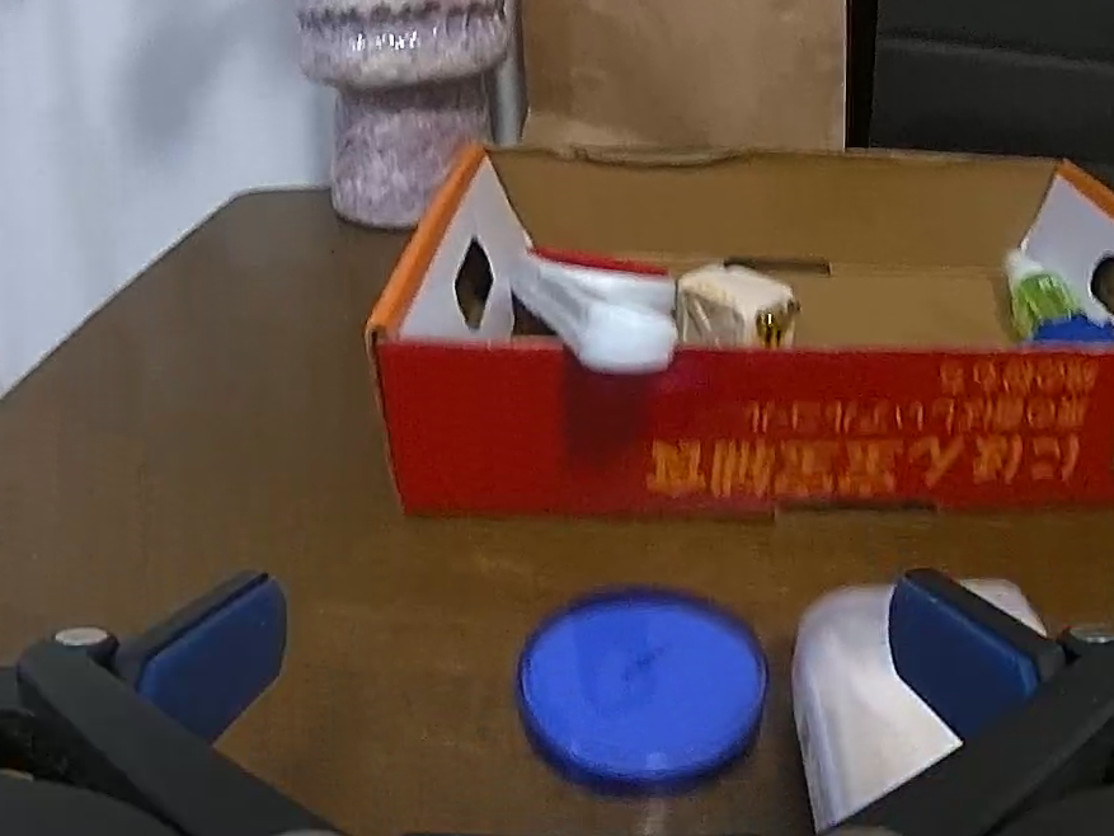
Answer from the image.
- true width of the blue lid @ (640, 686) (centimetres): 6.6
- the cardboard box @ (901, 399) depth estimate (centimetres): 30.0
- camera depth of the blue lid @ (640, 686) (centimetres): 24.3
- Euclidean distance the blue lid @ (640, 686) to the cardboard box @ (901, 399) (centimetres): 12.8
